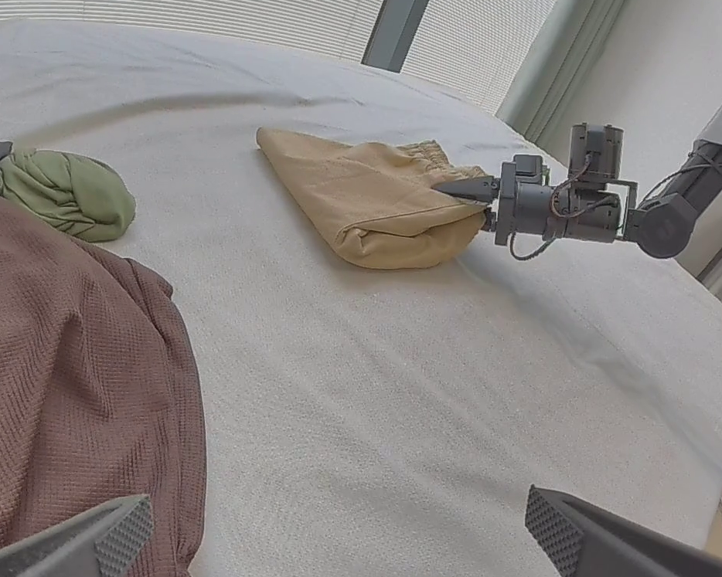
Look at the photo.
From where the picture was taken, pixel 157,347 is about twenty-three centimetres away.
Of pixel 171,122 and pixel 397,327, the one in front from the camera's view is pixel 397,327.
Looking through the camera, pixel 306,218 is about forty-two centimetres away.
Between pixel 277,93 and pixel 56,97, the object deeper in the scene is pixel 277,93.
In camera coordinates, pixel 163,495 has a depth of seventeen centimetres.
